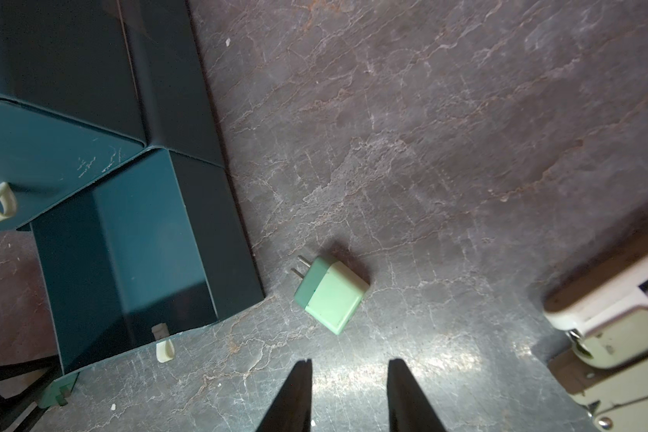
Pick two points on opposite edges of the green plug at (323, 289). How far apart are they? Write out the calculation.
Real size ≈ 4.4 cm
Endpoints: (307, 311), (343, 263)
Size in pixels = √((343 − 307)² + (311 − 263)²) = 60 px
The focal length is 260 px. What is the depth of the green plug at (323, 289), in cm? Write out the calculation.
Depth = focal length × real size / size in pixels = 260 × 4.4 / 60 = 19.1 cm
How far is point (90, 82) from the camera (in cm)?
15.2
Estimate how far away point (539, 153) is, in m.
0.180
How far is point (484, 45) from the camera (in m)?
0.192
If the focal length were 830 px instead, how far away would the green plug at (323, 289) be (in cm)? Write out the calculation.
Depth = focal length × real size / size in pixels = 830 × 4.4 / 60 = 60.9 cm
